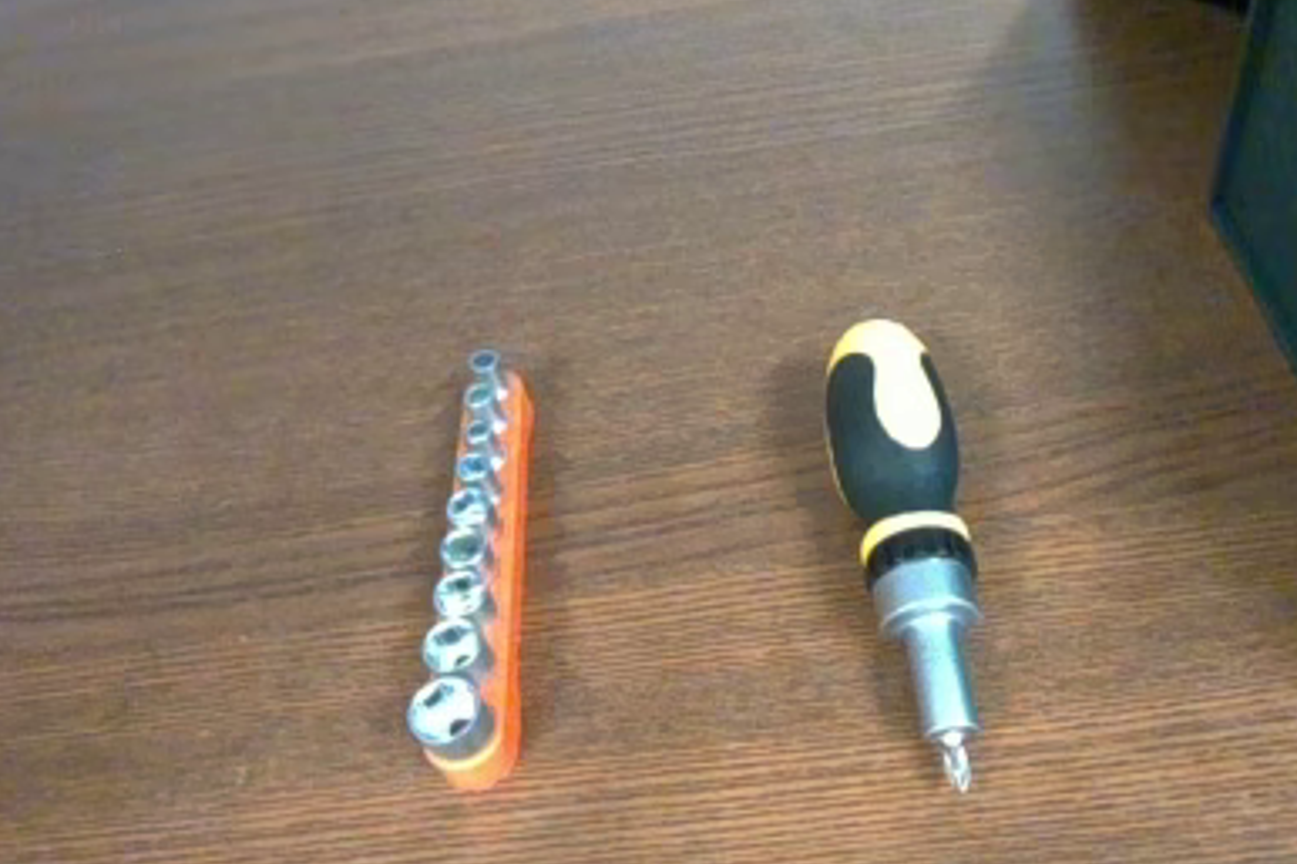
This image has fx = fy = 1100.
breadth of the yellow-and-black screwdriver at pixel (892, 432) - 2.3 cm
